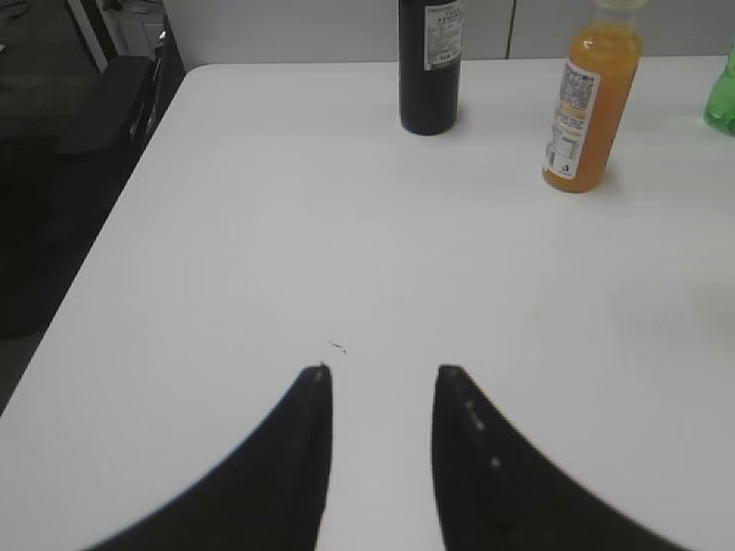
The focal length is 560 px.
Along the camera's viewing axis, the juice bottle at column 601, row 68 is 16.3 inches out.
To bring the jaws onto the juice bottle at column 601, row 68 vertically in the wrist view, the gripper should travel 2.2 inches up.
